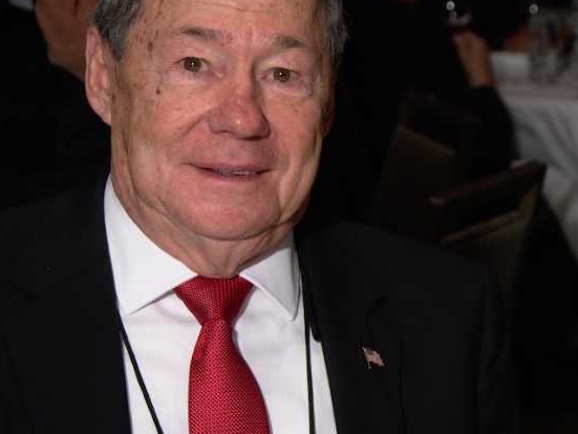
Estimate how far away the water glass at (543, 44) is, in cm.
503.1
